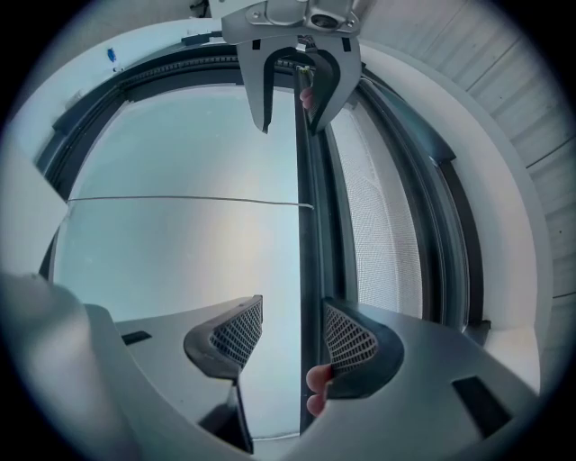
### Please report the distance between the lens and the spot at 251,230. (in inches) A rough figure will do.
About 6 inches.

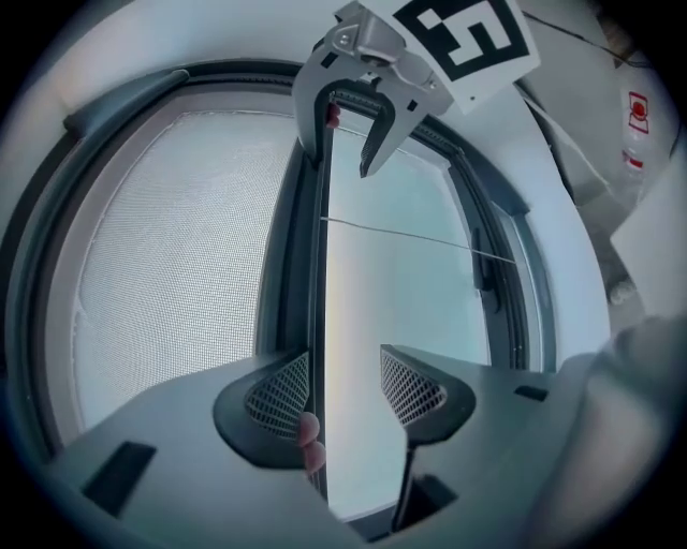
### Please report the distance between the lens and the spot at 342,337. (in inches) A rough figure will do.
About 7 inches.

